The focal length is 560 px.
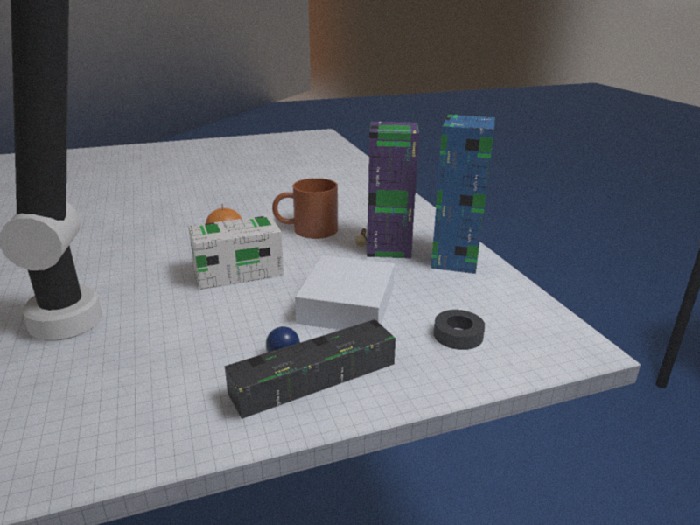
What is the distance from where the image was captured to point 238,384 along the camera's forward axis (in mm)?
551

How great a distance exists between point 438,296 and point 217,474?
1.302ft

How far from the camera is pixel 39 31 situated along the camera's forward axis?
54.2 cm

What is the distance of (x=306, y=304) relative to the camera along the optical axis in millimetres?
698

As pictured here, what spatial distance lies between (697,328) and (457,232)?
4.764 ft

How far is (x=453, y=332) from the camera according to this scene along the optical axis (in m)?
0.668

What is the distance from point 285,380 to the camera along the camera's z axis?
22.40 inches

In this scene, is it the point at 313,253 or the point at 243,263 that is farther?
the point at 313,253

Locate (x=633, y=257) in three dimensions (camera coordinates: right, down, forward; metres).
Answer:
(1.174, -0.020, 2.309)

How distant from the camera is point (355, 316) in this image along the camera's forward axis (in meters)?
0.690

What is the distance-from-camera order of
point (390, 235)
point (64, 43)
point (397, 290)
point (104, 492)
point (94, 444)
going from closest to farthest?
point (104, 492) < point (94, 444) < point (64, 43) < point (397, 290) < point (390, 235)

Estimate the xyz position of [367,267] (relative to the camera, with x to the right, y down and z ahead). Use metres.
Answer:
(0.025, 0.007, 0.769)

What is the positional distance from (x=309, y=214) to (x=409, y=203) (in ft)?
0.594

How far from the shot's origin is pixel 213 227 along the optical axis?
2.657 feet

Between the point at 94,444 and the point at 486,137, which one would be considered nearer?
the point at 94,444

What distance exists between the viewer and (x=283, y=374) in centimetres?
56.6

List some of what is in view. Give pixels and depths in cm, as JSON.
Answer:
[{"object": "mug", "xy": [311, 207], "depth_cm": 92.5}, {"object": "box", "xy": [308, 367], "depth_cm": 57.7}]

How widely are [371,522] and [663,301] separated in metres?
1.416
